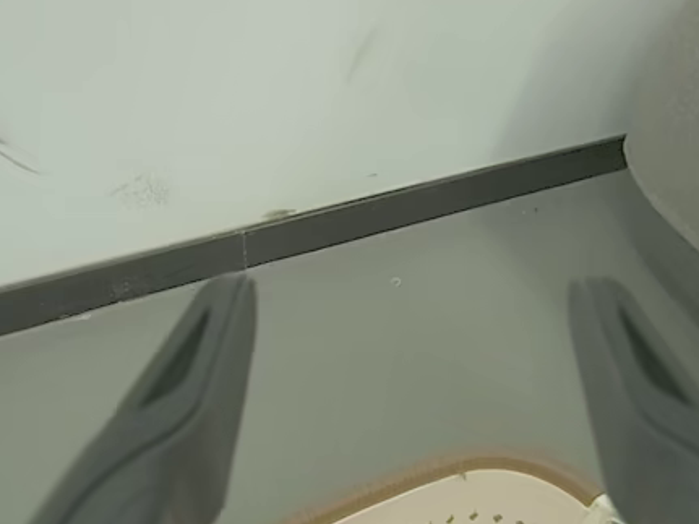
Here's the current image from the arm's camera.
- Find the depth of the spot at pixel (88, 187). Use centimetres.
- 57 centimetres
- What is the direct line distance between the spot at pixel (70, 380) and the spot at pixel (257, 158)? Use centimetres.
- 21 centimetres
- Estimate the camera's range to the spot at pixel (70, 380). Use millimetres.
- 602 millimetres
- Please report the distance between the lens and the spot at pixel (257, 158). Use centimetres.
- 61 centimetres
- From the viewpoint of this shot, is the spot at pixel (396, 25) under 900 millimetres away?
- yes
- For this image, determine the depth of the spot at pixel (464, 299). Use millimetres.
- 660 millimetres
